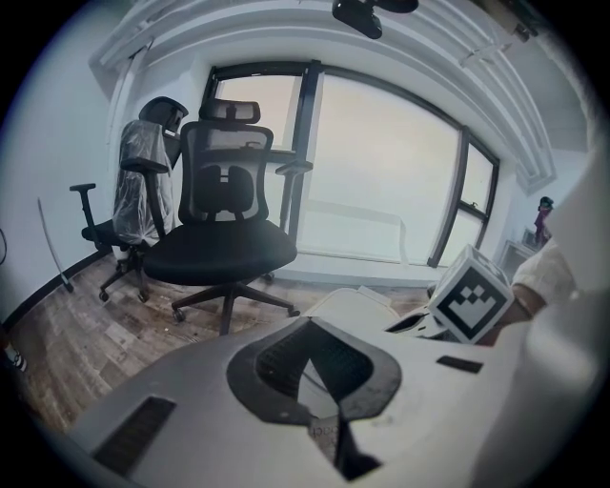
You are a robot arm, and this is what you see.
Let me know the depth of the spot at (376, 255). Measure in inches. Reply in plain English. Roughly 55.9 inches from the viewpoint.
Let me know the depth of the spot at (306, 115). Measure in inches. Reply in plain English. Maybe 35.1 inches.
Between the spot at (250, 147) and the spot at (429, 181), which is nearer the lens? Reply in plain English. The spot at (250, 147), I think.
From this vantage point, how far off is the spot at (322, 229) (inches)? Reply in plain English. Roughly 51.8 inches.
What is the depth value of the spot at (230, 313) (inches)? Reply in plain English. Approximately 23.0 inches.
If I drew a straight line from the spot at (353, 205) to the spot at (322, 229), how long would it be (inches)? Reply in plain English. Straight line: 13.9 inches.
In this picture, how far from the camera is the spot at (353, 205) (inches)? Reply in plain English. Close to 48.5 inches.
